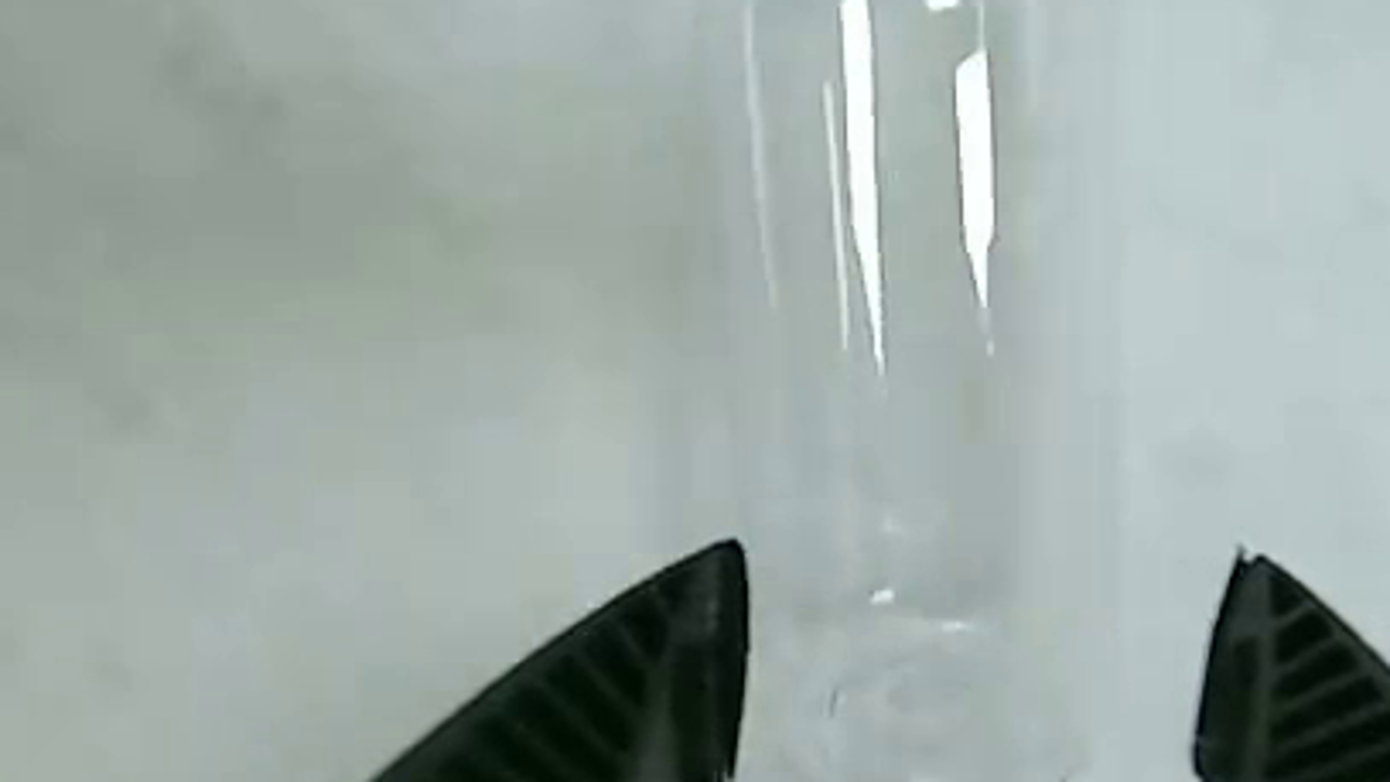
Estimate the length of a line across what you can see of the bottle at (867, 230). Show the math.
Real size: about 4.4 cm
Endpoints: (728, 238), (1092, 219)
Apparent size = sqrt((1092 - 728)^2 + (238 - 219)^2) = 364 px
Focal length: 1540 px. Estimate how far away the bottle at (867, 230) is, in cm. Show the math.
Distance = focal length * real size / apparent size = 1540 * 4.4 / 364 = 18.6 cm
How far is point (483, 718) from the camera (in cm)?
11.0
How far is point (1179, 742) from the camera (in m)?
0.206
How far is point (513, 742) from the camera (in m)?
0.109
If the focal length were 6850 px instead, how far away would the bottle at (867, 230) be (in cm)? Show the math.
Distance = focal length * real size / apparent size = 6850 * 4.4 / 364 = 82.8 cm
